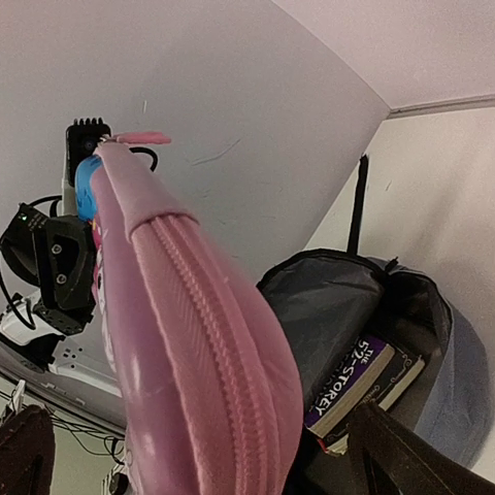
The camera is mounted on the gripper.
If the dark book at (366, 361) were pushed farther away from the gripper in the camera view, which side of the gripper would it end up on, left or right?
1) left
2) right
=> 2)
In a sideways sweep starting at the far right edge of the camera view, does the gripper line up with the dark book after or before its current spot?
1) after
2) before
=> 2)
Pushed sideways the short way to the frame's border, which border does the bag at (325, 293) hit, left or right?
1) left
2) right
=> 2)
